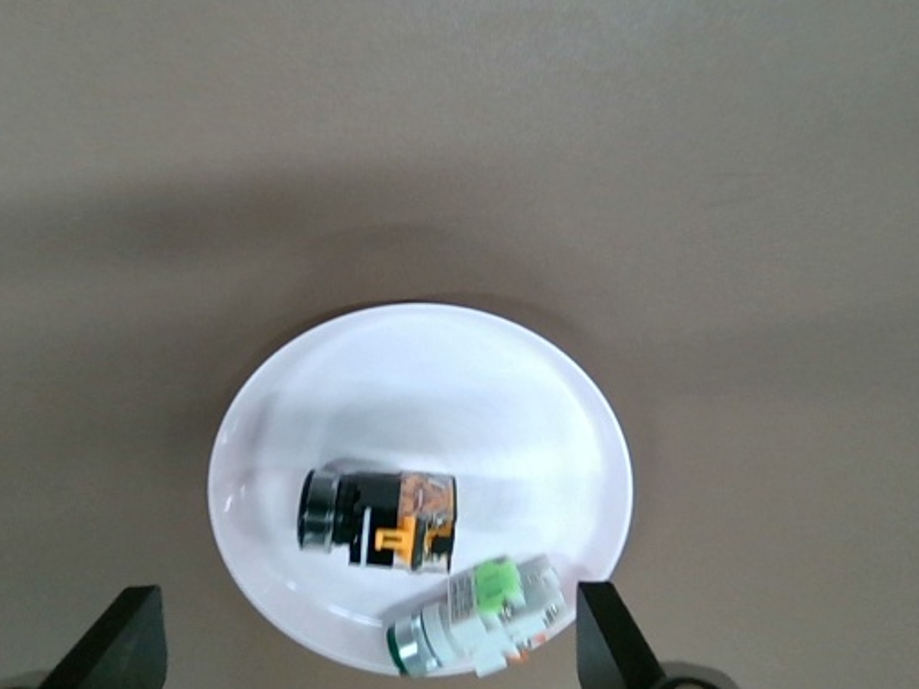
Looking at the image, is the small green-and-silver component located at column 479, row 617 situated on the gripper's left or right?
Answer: I'd say right.
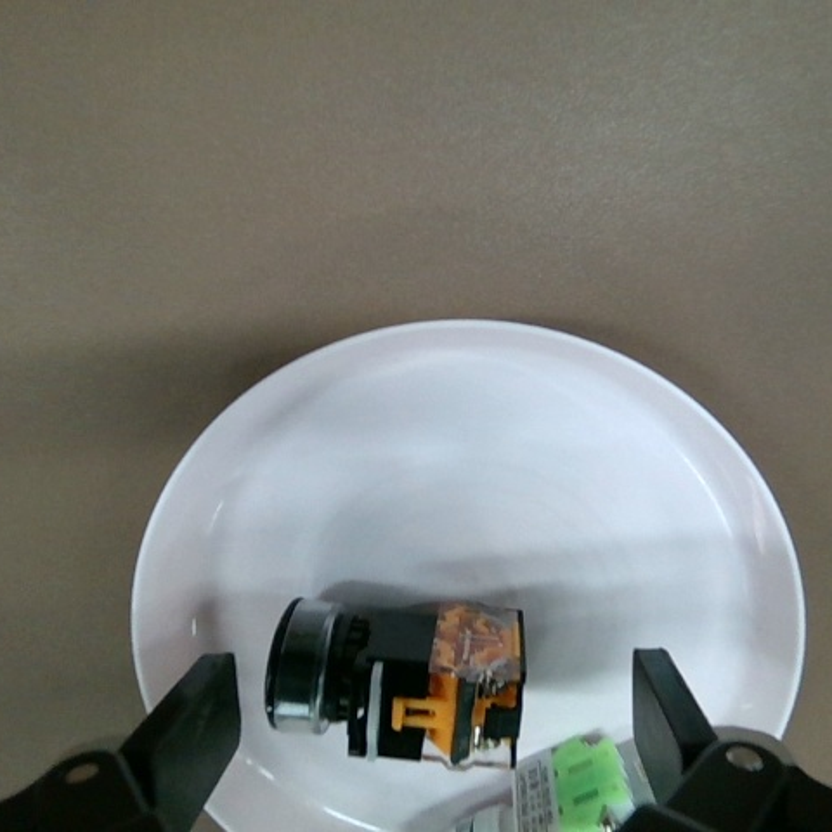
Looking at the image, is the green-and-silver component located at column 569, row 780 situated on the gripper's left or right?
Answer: I'd say right.
